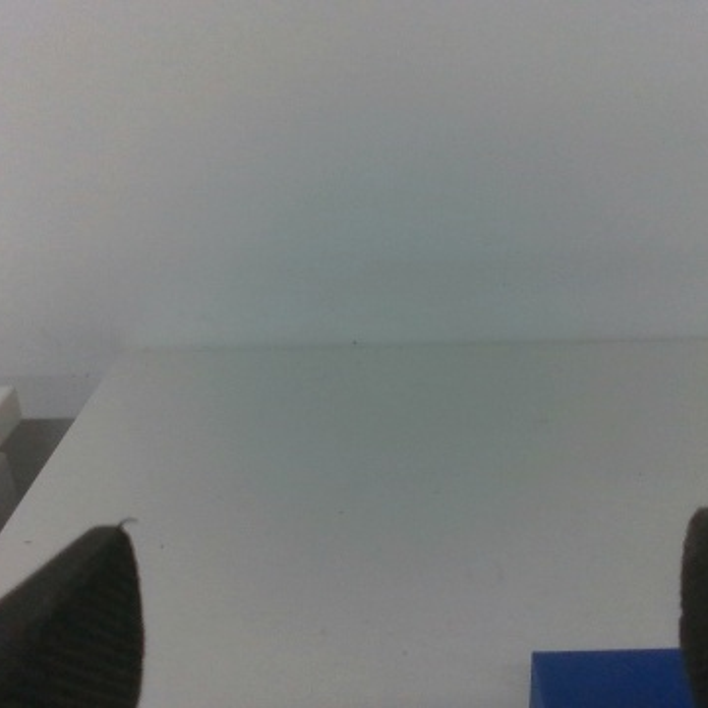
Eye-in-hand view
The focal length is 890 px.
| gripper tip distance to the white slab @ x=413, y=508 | 0.355 m |
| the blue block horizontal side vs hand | Right |
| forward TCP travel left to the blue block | 0.140 m |
